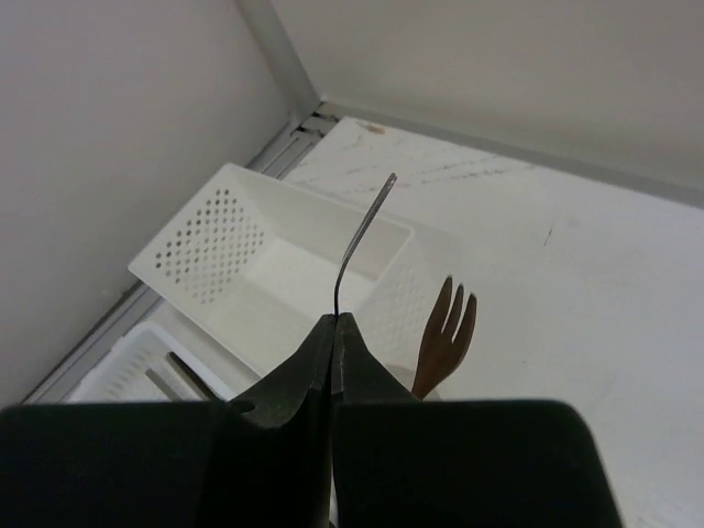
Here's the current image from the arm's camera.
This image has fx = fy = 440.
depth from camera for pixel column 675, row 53 Around 10.6in.
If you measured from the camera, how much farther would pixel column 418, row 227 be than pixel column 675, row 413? Around 5.7in.
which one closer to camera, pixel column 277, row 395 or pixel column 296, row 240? Pixel column 277, row 395.
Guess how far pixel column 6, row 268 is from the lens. Around 18.2in.
